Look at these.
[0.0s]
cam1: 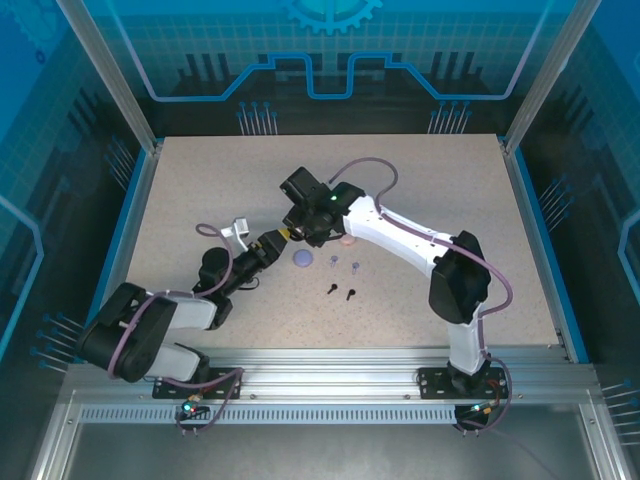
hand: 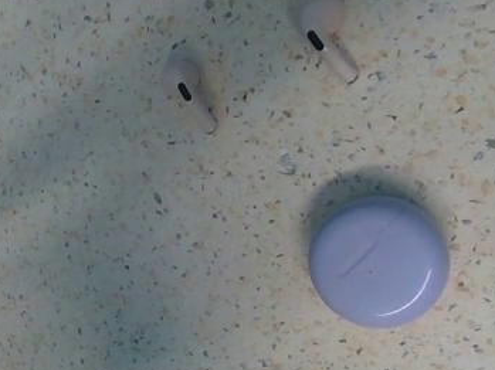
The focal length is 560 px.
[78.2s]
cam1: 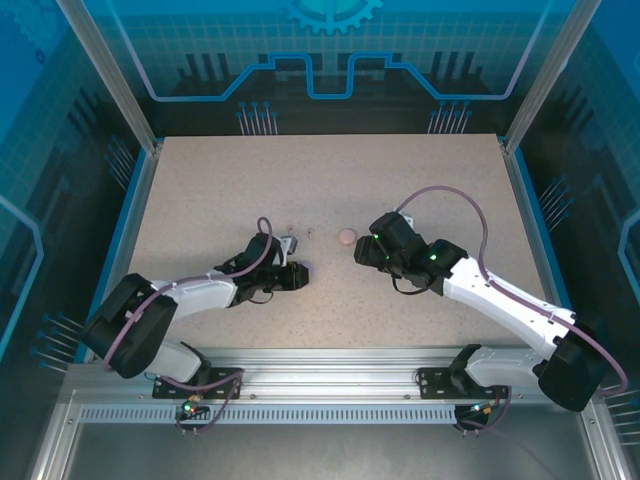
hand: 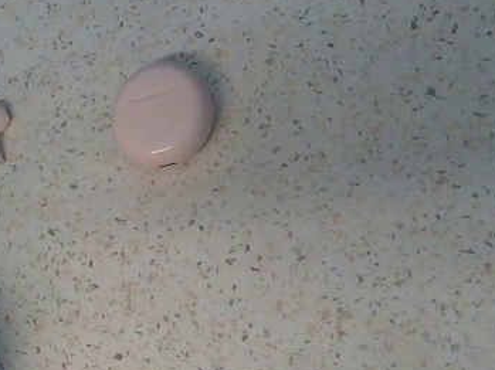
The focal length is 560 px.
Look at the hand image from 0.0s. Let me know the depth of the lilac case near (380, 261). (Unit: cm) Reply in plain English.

Approximately 19.5 centimeters.

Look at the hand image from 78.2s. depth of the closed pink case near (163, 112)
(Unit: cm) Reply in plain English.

I'd estimate 25.2 centimeters.

